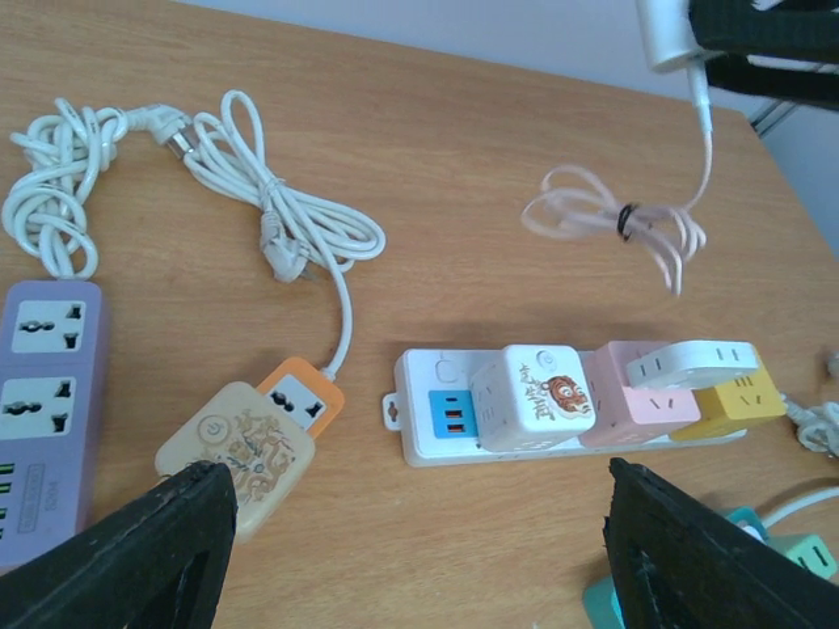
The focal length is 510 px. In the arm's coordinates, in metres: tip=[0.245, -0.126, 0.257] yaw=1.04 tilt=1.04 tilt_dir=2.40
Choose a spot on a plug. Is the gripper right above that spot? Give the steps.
Plug: at (531, 399)
Spot straight below the gripper: (275, 581)
Gap right in the image ≈ 0.127 m
Gap up in the image ≈ 0.096 m
Image right, in the arm's axes = (cos(yaw), sin(yaw)) = (cos(1.04), sin(1.04)) = (0.506, 0.862)
Image up, in the arm's axes = (-sin(yaw), cos(yaw)) = (-0.862, 0.506)
Move = gap right × image right + gap up × image up = 0.127 × (0.506, 0.862) + 0.096 × (-0.862, 0.506) = (-0.018, 0.158) m
New position = tip + move = (0.245, -0.126) + (-0.018, 0.158) = (0.227, 0.032) m
Distance to move = √((-0.018)² + 0.158²) = 0.159 m
Lined up (within 0.02 m)? 0.159 ≥ 0.02, so no
